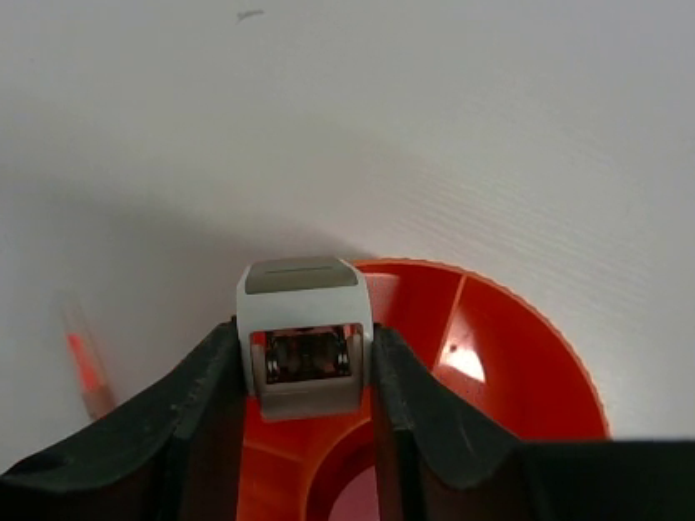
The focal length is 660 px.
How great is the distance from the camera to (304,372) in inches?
5.13

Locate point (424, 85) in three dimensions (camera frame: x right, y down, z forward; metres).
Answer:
(0.037, -0.084, 0.313)

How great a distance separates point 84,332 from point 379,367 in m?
0.22

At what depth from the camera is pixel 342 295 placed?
135mm

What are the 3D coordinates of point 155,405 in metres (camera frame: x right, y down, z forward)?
(-0.028, 0.021, 0.093)

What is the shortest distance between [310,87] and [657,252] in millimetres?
187

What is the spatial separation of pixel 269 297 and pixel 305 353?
0.01m

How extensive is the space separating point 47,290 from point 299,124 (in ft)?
0.45

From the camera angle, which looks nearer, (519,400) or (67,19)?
(519,400)

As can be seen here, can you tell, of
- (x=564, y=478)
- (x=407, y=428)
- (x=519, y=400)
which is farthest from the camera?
(x=519, y=400)

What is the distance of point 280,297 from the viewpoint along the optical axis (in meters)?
0.13

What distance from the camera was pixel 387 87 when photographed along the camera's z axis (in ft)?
1.02

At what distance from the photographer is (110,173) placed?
0.30 meters

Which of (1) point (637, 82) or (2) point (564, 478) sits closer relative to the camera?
(2) point (564, 478)

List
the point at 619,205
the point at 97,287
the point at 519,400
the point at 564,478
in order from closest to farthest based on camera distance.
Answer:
the point at 564,478, the point at 519,400, the point at 97,287, the point at 619,205

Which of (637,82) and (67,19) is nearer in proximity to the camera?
(67,19)

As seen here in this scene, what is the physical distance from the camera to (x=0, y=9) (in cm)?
29.5

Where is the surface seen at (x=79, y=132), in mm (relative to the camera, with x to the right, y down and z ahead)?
(-123, -59, 296)

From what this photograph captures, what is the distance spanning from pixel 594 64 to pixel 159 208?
0.22 m

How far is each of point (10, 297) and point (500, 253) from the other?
0.743 ft

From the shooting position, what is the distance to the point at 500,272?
313mm

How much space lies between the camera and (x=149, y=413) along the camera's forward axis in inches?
3.50

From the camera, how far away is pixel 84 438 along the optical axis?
0.259 feet
